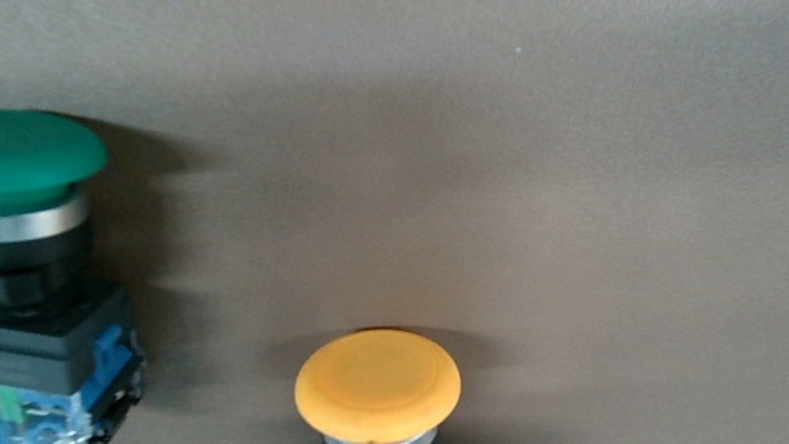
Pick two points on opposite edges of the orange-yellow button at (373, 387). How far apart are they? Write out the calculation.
True size ≈ 3.8 cm
Opposite edges: (295, 387), (460, 387)
Apparent size = 460 − 295 = 165 px
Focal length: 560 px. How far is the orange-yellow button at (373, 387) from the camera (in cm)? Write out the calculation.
Distance = focal length × true size ÷ apparent size = 560 × 3.8 ÷ 165 = 12.9 cm
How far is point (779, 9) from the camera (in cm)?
11.2
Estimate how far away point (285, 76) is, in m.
0.119
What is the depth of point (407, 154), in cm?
12.6
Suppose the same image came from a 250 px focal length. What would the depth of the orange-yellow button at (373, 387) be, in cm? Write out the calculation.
Distance = focal length × true size ÷ apparent size = 250 × 3.8 ÷ 165 = 5.8 cm
